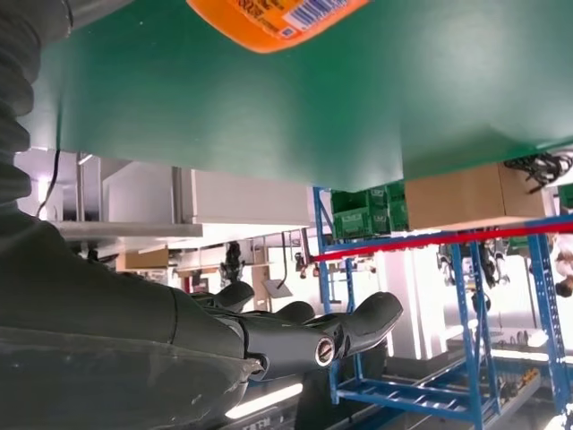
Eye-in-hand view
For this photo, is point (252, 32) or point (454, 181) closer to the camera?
point (252, 32)

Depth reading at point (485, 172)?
approx. 72.6 cm

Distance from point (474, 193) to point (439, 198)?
approx. 6.9 cm

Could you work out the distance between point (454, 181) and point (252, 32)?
approx. 69.1 cm

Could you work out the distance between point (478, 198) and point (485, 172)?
approx. 5.1 cm

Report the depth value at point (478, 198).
approx. 73.6 cm

